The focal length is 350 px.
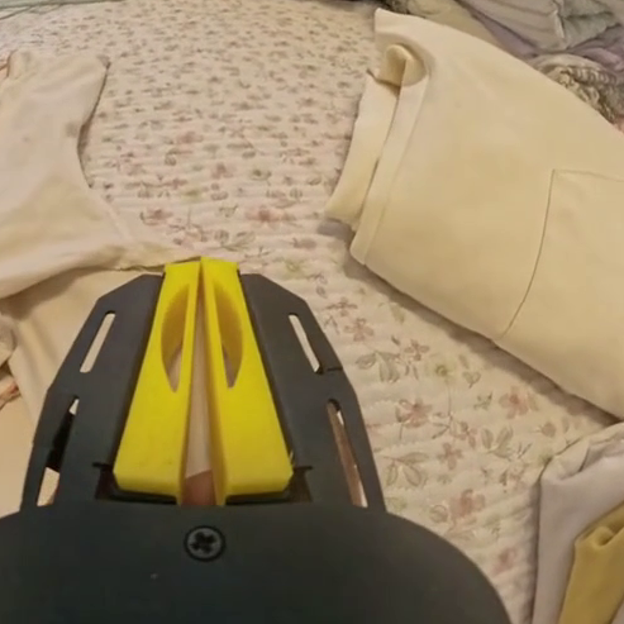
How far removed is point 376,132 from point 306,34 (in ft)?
0.870

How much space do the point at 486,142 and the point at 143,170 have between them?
0.698 ft

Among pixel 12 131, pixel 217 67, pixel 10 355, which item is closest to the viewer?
pixel 10 355

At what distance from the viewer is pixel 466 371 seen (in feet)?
0.616

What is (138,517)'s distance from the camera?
4.6 centimetres

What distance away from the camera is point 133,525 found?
4.5cm

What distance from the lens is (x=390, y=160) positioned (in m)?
0.175

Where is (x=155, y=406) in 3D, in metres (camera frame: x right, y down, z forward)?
(-0.032, 0.021, 0.069)

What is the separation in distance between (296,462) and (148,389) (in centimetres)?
3.5

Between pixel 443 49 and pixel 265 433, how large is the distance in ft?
0.773

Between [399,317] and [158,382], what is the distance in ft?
0.477

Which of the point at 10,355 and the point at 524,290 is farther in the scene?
the point at 524,290

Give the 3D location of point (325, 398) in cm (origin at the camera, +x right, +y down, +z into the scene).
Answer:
(0.4, 1.9, 8.1)

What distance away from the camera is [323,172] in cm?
23.4

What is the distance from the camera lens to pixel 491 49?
7.43 inches

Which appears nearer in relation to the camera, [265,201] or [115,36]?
[265,201]

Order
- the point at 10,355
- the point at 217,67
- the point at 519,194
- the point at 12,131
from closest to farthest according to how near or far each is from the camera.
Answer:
the point at 10,355 < the point at 519,194 < the point at 12,131 < the point at 217,67

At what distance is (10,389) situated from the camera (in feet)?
0.419

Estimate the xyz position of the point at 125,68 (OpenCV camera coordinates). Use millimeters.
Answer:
(-170, -241, 262)

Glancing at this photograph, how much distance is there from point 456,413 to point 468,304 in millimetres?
54

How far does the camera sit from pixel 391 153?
6.96 inches

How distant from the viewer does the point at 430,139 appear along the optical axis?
17.1cm

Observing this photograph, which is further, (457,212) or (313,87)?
(313,87)
